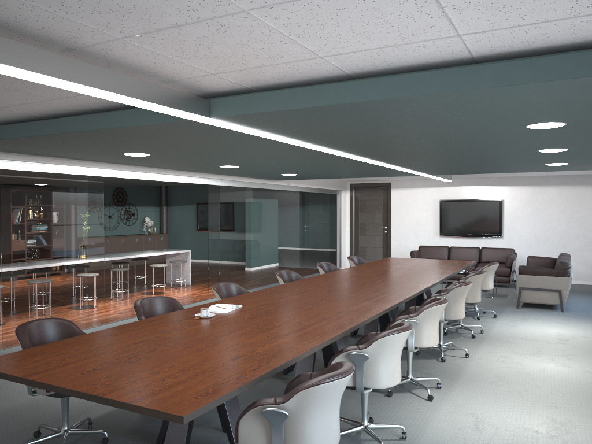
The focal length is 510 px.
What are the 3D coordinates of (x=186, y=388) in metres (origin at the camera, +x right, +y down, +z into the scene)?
(-0.47, 0.71, 2.18)

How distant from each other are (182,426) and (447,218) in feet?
31.2

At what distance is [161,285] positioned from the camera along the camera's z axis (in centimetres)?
923

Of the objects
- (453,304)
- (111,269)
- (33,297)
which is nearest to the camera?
(453,304)

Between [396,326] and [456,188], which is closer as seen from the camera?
[396,326]

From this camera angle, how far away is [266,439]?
7.33ft

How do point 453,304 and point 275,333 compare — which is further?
point 453,304

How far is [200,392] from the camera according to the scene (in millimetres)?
2134

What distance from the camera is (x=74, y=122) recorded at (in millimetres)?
3720

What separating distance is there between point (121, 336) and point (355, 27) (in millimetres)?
2218

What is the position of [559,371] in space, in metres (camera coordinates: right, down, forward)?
(2.41, 1.36, 4.68)

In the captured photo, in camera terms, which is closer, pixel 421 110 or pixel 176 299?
pixel 421 110

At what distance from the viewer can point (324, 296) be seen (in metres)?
4.55

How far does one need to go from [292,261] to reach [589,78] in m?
8.39

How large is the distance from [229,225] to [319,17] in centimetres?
666

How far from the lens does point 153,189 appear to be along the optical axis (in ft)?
49.4

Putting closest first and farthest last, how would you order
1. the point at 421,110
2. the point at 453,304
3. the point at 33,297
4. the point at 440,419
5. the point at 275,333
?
the point at 421,110 → the point at 275,333 → the point at 440,419 → the point at 453,304 → the point at 33,297

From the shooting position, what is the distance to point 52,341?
3.32m

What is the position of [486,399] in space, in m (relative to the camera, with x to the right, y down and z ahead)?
(1.48, 1.38, 3.97)

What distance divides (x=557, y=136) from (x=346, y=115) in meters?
1.91

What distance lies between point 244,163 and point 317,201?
212 inches

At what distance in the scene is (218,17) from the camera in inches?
76.1

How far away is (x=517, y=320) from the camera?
22.5 feet
